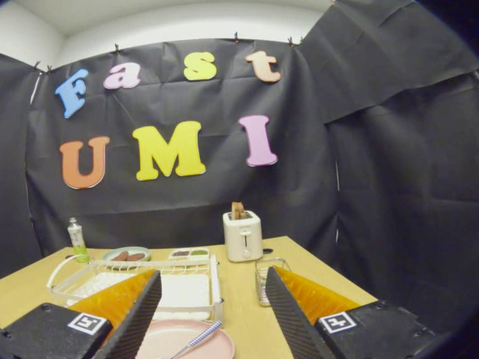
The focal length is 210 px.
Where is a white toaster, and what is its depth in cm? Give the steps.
Position in the image: (244, 235)
Edges: (224, 238), (261, 234)
Span in pixels = √((261 - 224)² + (238 - 234)²) = 37 px
Physical span ≈ 12.2 cm
Distance from the camera = focal length · physical span / span in pixels = 210 · 12.2 / 37 = 69.2 cm
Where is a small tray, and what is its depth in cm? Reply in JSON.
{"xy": [189, 253], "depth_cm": 76.2}
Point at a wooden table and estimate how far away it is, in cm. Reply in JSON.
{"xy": [258, 333], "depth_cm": 28.3}
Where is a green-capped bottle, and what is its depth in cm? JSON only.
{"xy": [77, 240], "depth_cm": 67.5}
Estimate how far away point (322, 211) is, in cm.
99.0
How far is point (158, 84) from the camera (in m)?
0.961
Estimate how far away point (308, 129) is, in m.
0.998
